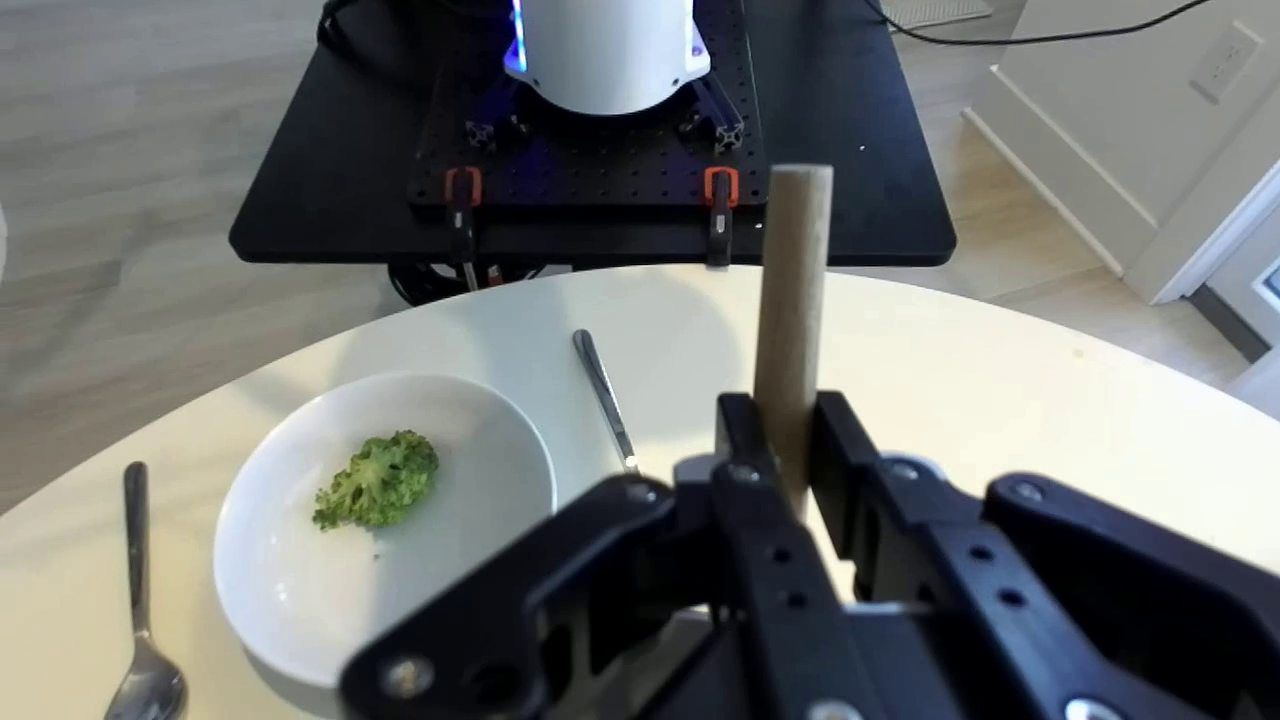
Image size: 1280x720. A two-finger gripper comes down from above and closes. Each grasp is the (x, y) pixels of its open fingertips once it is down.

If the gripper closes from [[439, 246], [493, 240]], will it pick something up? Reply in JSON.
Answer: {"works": true}

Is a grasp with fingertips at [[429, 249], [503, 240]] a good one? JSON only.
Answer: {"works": true}

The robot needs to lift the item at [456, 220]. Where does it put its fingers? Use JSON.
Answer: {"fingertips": [[442, 252], [491, 247]]}

